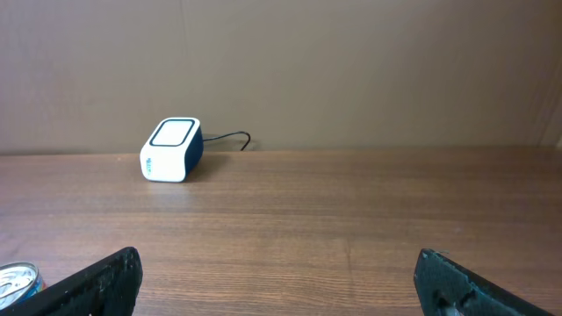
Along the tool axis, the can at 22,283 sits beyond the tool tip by 135 mm.
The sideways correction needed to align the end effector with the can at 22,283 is 262 mm to the left.
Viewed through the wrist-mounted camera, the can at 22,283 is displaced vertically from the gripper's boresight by 166 mm down.
